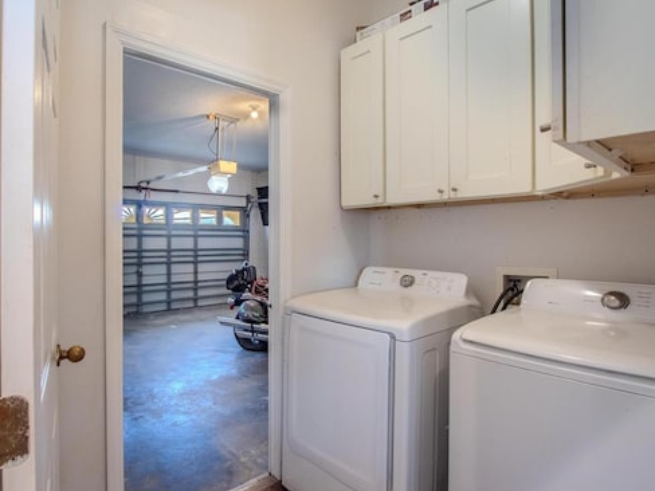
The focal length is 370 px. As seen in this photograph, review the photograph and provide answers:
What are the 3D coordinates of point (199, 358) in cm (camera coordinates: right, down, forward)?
(-146, 128, 410)

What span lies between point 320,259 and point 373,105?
2.98ft

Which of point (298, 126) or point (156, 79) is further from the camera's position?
point (156, 79)

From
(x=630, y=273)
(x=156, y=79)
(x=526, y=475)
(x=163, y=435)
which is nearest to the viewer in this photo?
(x=526, y=475)

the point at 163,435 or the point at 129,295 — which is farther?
the point at 129,295

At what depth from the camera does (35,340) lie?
0.49m

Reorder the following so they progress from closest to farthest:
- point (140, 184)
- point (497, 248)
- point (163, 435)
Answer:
point (497, 248) < point (163, 435) < point (140, 184)

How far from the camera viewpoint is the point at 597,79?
31.8 inches

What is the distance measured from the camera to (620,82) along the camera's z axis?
2.59ft

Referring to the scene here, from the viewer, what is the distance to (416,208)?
90.7 inches

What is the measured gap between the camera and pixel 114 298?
4.50ft

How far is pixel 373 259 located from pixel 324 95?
1.07m

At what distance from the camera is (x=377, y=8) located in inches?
96.2

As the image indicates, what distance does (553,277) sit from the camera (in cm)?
185

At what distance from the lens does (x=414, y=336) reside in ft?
4.77

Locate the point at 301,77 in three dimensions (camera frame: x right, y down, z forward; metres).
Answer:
(-0.15, -0.93, 2.05)

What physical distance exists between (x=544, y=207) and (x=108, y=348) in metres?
2.02

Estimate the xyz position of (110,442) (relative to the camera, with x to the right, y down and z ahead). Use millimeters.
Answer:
(-832, 753, 1362)

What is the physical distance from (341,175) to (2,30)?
189cm

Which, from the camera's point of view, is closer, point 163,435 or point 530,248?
point 530,248

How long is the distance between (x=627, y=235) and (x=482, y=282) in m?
0.61

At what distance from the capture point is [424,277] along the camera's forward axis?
6.64 feet

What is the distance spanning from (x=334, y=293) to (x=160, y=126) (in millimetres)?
3579
